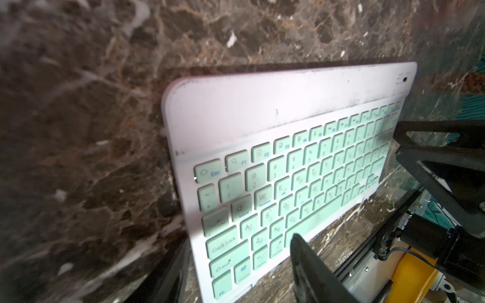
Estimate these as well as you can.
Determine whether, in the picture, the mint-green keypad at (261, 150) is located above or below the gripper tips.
above

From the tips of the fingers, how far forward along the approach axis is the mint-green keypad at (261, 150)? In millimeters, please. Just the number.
25

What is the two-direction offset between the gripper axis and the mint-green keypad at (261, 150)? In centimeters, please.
right: 1.3, up: 4.2

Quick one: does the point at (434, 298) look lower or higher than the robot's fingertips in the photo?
lower

